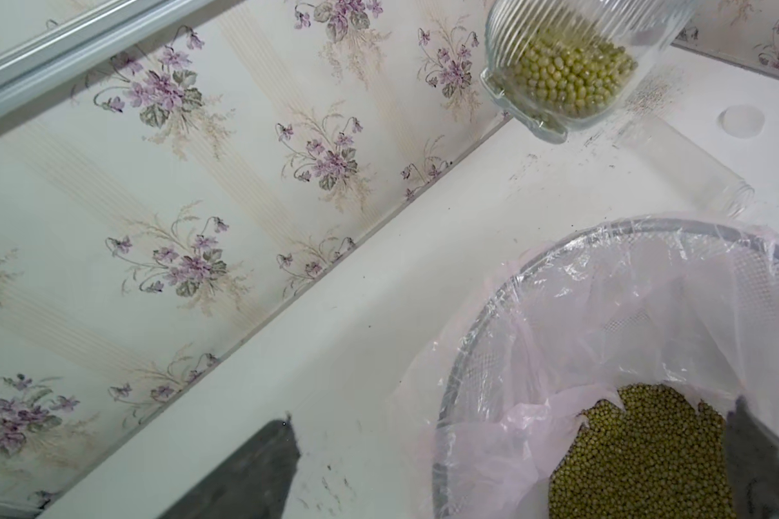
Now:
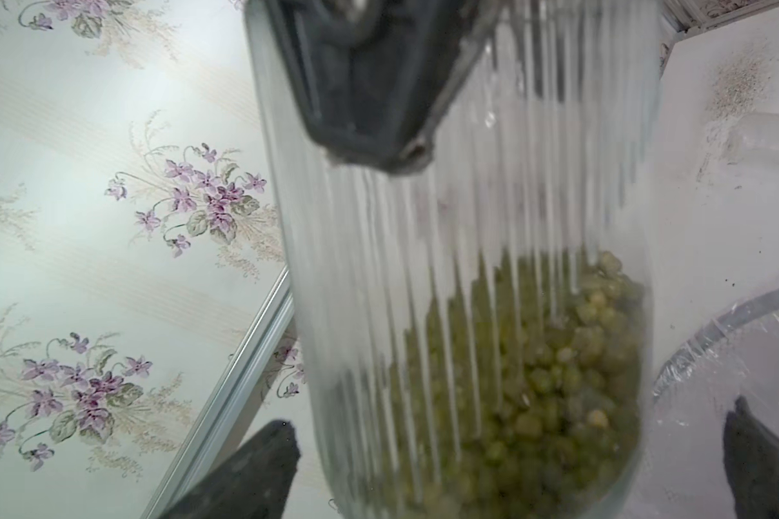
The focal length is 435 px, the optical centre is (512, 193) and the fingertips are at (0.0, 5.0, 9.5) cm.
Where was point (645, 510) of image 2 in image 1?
[519, 316]
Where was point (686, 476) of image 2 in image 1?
[553, 312]
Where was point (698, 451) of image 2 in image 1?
[570, 299]
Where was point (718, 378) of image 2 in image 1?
[609, 257]
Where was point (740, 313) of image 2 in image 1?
[650, 223]
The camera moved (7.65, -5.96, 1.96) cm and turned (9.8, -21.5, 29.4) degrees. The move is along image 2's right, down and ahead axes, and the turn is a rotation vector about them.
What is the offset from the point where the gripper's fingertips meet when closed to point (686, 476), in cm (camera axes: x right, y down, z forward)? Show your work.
Match in image 1: (553, 312)
Lens distortion: small
Without the rotation = (553, 312) rotated by (-9.8, 21.5, -29.4) degrees = (824, 327)
Parallax in y = 327 - 476 = -149 px
Pixels from centre = 327 - 193 = 134 px
Depth = (focal length * move down - pixels from centre * move ahead) / parallax = (435 * (-5.96) - 134 * 1.96) / (-149) = (-2592.6 - 262.64) / (-149) = -2855.24 / (-149) = 19.2 cm
Right of the camera ≈ 7.7 cm
Down from the camera ≈ 11.8 cm
From the fingertips = (right, down, depth) - fingertips = (7.7, 11.8, 19.2) - (0.0, 5.0, 9.5) = (7.7, 6.8, 9.7) cm
Would the fingertips close on that exact spot? no
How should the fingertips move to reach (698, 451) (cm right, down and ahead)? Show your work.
Match in image 1: (570, 299)
Lens distortion: small
Without the rotation = (570, 299) rotated by (-9.8, 21.5, -29.4) degrees = (836, 304)
Parallax in y = 304 - 451 = -147 px
Pixels from centre = 304 - 193 = 111 px
Depth = (focal length * move down - pixels from centre * move ahead) / parallax = (435 * (-5.96) - 111 * 1.96) / (-147) = (-2592.6 - 217.56) / (-147) = -2810.16 / (-147) = 19.1 cm
Right of the camera ≈ 8.2 cm
Down from the camera ≈ 10.6 cm
From the fingertips = (right, down, depth) - fingertips = (8.2, 10.6, 19.1) - (0.0, 5.0, 9.5) = (8.2, 5.6, 9.6) cm
Would the fingertips close on that exact spot? no
